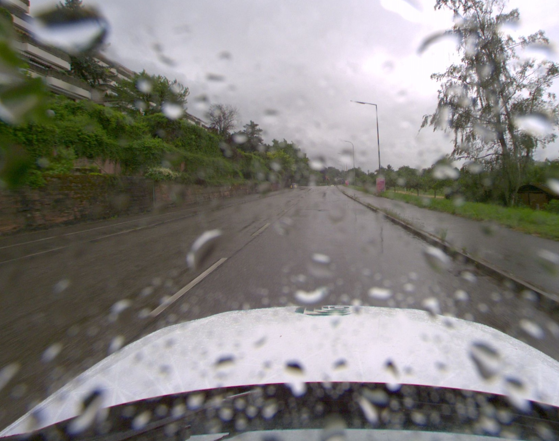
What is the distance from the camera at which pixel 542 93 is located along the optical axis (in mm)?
19477

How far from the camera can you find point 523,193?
70.7ft

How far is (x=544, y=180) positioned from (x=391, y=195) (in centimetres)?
1308

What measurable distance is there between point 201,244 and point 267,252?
2.18 meters

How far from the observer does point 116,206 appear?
16210 millimetres

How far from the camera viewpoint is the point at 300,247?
7.94 m

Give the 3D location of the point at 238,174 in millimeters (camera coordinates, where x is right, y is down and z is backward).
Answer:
(-4675, -5516, -40144)

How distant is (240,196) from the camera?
3762 centimetres

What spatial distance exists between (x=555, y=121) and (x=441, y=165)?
25.7ft

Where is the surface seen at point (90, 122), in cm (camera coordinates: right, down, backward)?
(-973, -512, -1808)

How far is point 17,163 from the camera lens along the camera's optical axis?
12427 mm

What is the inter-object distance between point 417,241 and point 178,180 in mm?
17974

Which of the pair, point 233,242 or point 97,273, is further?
point 233,242

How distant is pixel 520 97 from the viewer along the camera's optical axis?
21.1m

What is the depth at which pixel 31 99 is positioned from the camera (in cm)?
1273

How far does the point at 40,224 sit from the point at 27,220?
0.48 metres

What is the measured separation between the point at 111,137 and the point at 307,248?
1727 cm

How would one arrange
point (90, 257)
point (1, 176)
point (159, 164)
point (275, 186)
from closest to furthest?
1. point (90, 257)
2. point (1, 176)
3. point (159, 164)
4. point (275, 186)

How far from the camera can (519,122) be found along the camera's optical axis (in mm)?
17701

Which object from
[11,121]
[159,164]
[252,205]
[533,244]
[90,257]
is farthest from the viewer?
[252,205]

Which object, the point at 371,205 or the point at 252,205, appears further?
the point at 252,205

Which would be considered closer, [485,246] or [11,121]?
[485,246]

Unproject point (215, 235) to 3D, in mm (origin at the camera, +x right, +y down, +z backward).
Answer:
(-1841, 405, -10338)
